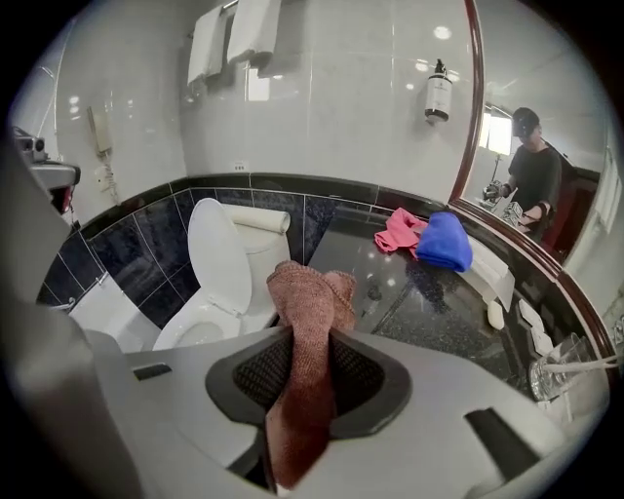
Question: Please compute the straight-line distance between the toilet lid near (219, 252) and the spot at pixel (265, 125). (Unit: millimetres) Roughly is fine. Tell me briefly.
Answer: Somewhere around 467 mm.

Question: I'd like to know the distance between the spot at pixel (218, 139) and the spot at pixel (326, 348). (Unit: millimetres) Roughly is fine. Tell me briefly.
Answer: I'd say 746 mm.

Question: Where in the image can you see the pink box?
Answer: I can't see the pink box here.

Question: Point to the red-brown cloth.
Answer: (302, 322)

